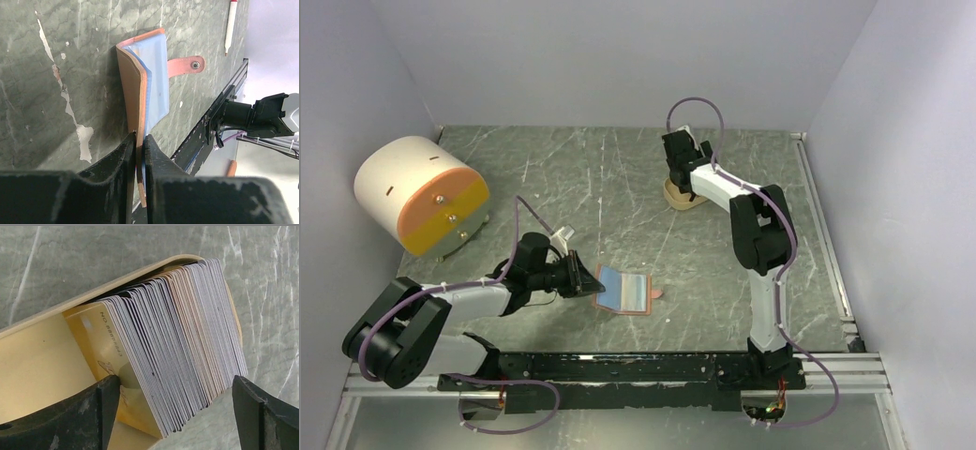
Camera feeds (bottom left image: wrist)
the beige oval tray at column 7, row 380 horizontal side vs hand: Left.
